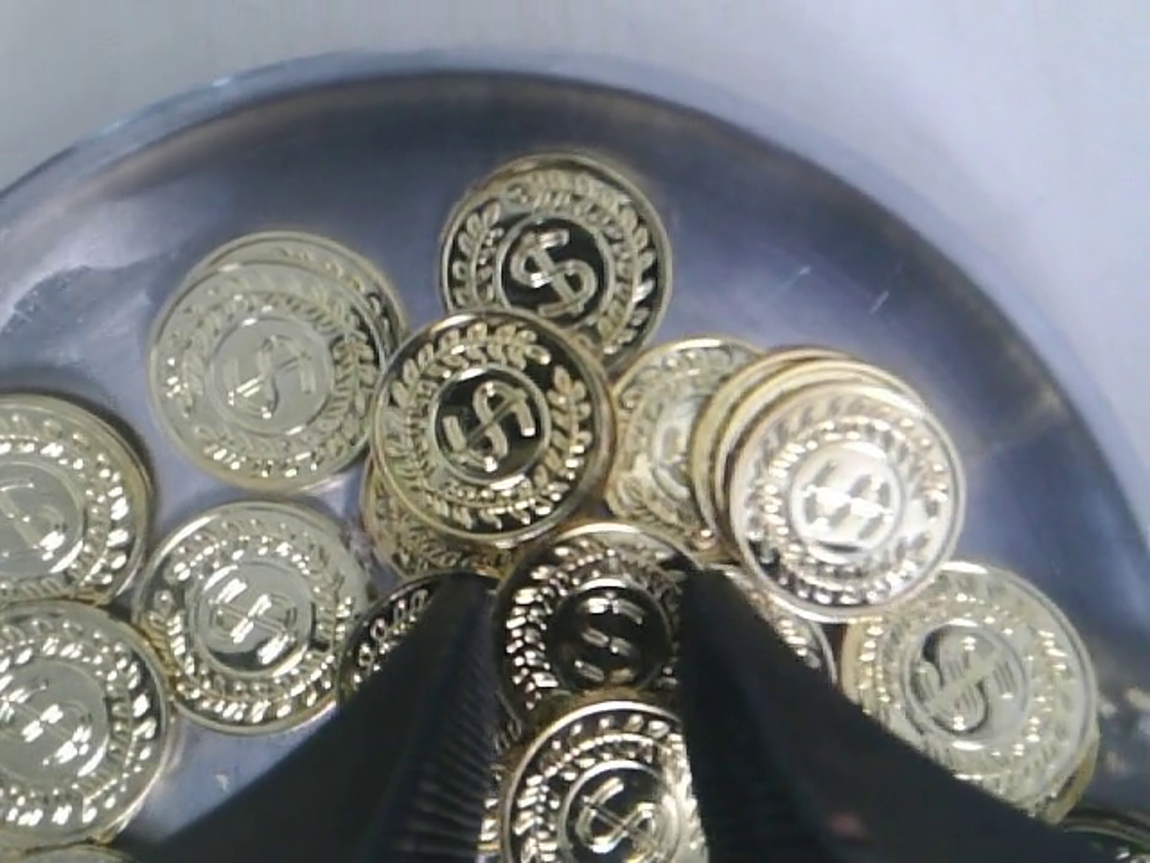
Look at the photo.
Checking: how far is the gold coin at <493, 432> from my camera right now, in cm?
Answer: 12.4 centimetres
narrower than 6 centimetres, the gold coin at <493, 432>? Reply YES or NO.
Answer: YES
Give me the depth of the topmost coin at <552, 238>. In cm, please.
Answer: 12.7 centimetres
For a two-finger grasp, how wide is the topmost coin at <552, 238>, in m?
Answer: 0.033 metres
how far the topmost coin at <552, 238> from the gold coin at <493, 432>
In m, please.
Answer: 0.029 metres
